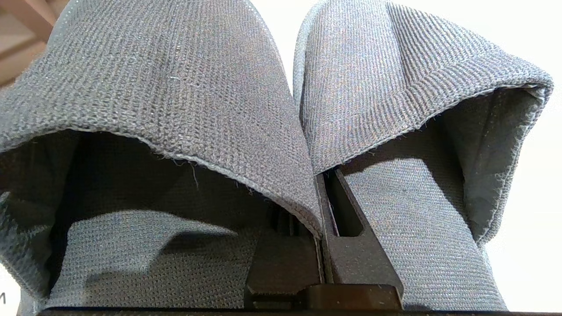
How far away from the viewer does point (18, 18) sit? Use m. 0.53 m
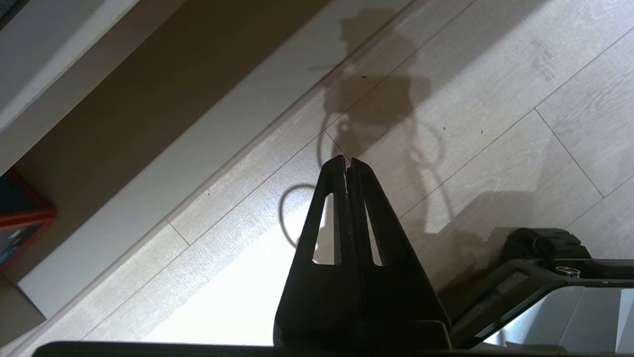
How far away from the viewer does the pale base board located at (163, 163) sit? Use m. 0.47 m
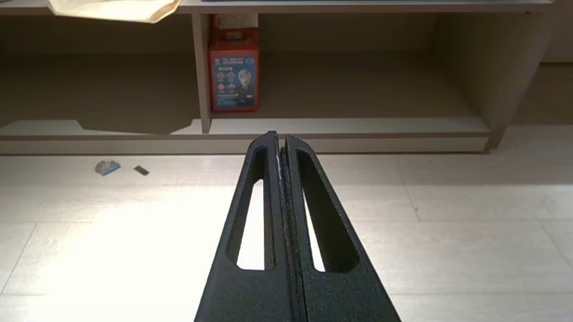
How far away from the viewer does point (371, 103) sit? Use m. 1.27 m
